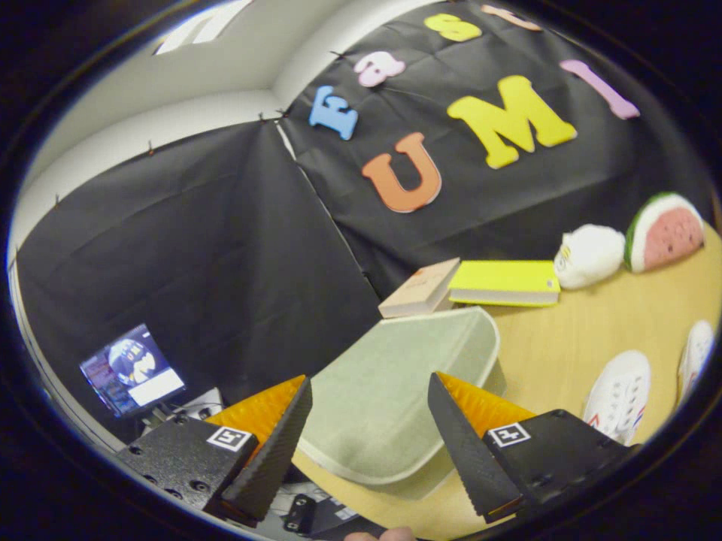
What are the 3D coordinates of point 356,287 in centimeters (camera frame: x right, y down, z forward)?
(-2.4, 9.3, 116.1)

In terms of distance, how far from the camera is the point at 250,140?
1074 mm

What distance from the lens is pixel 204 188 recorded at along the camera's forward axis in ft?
3.057

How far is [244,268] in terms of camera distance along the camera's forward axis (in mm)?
974

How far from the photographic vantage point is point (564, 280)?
0.379 m

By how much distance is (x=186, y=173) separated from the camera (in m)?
0.886

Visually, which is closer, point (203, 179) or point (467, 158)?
point (467, 158)

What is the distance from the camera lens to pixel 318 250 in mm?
1123

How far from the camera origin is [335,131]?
3.137 feet

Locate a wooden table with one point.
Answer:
[603, 323]

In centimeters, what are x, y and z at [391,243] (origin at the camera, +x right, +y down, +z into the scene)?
(12.5, -13.0, 98.8)

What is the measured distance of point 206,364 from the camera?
0.810 metres

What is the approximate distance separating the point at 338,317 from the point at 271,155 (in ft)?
3.424

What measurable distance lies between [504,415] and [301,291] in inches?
40.76

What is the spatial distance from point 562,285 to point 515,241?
32.2 cm

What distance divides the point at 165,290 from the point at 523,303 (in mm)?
1244

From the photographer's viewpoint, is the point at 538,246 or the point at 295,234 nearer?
the point at 538,246

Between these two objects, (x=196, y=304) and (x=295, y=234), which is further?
(x=295, y=234)
